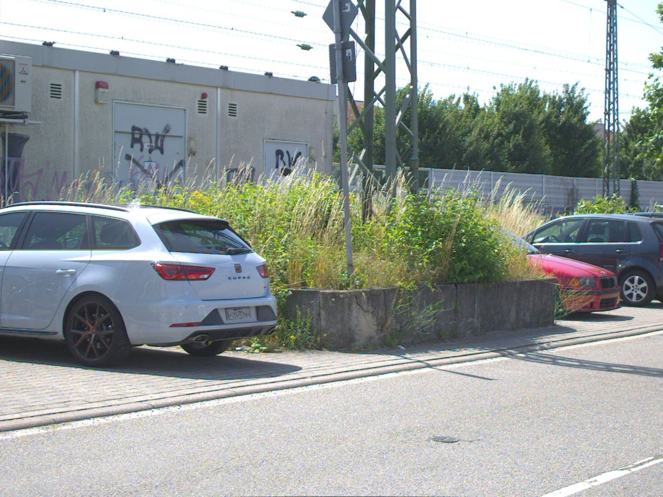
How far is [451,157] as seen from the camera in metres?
67.9

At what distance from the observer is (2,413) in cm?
1009

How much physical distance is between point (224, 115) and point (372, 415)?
39.8 ft

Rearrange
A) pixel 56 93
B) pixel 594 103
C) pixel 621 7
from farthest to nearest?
1. pixel 594 103
2. pixel 621 7
3. pixel 56 93

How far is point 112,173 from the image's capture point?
66.9 feet

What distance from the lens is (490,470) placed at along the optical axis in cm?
866

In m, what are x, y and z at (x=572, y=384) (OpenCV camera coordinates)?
(2.22, 1.25, 13.05)

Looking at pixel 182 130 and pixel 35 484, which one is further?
pixel 182 130

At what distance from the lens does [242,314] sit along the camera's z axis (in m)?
12.4

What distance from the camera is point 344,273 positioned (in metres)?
14.8

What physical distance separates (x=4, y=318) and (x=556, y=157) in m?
63.6

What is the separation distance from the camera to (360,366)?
1350 cm

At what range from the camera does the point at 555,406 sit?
37.7ft

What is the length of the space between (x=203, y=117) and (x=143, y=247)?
9.85 metres

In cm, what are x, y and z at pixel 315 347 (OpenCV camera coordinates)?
(-16, 100, 1454)

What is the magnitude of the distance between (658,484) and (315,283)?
22.7ft

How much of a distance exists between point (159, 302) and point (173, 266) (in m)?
0.32

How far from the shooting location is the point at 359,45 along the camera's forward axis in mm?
17078

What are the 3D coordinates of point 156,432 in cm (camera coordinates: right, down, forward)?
(-119, 124, 968)

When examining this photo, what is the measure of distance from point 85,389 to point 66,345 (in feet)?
5.18

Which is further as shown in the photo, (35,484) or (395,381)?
(395,381)

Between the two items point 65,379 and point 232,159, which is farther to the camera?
point 232,159

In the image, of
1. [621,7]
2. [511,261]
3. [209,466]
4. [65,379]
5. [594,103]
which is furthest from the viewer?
[594,103]
